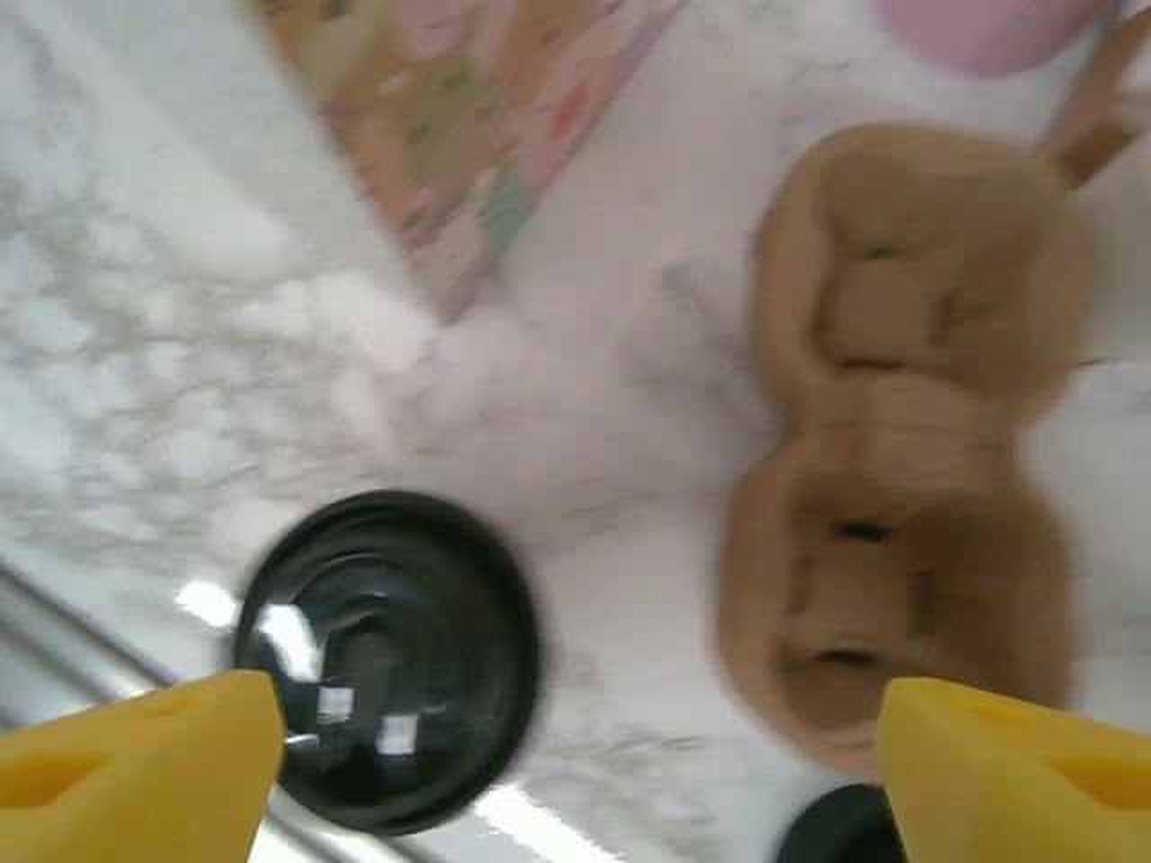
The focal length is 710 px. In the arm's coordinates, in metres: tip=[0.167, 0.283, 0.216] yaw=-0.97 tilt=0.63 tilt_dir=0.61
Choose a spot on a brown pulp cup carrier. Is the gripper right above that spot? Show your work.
Brown pulp cup carrier: pixel (918, 412)
Going straight down, the gripper lands at: (585, 609)
Gap right in the picture ≈ 0.107 m
Gap up in the picture ≈ 0.066 m
Picture right, in the arm's axes = (cos(yaw), sin(yaw)) = (cos(-0.97), sin(-0.97)) = (0.565, -0.825)
Picture up, in the arm's axes = (-sin(yaw), cos(yaw)) = (0.825, 0.565)
Move = gap right · picture right + gap up · picture up = 0.107 · (0.565, -0.825) + 0.066 · (0.825, 0.565) = (0.115, -0.051) m
New position = tip + move = (0.167, 0.283) + (0.115, -0.051) = (0.282, 0.232) m
Length of the move = √(0.115² + (-0.051)²) = 0.126 m
Lined up (within 0.02 m)? 0.126 ≥ 0.02, so no
